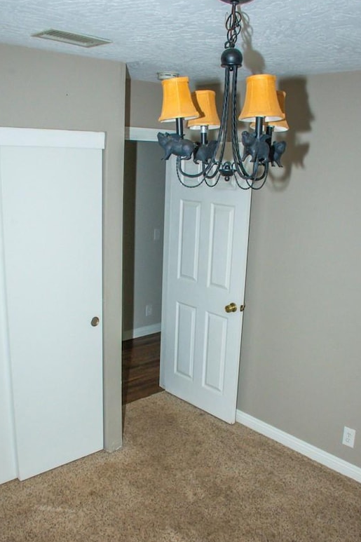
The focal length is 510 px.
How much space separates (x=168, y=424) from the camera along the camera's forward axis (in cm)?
375

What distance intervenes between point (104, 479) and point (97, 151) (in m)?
1.97

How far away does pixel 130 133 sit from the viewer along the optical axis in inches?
138

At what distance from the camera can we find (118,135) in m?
3.03

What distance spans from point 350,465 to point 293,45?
8.08ft

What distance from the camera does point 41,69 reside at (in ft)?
8.72

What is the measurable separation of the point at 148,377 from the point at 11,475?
1696mm

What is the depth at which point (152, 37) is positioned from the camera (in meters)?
2.26

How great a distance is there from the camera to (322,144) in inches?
123

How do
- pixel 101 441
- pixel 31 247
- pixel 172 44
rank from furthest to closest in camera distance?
pixel 101 441 > pixel 31 247 > pixel 172 44

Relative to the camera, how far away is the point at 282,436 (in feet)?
11.6

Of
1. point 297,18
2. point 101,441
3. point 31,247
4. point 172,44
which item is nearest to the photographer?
point 297,18

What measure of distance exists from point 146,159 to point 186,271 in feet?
5.54

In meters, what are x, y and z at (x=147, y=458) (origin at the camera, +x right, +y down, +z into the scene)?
(-0.22, 1.24, 3.31)

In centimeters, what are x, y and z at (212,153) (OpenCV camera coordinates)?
(13, -50, 217)

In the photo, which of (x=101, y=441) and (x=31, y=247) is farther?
(x=101, y=441)

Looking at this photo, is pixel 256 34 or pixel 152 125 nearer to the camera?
pixel 256 34

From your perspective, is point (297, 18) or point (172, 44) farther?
point (172, 44)

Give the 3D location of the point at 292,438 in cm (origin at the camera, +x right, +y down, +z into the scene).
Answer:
(77, 116, 348)

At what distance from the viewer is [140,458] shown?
3.31m

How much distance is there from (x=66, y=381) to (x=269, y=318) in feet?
4.71

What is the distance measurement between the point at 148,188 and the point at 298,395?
2728mm

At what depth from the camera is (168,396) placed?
165 inches
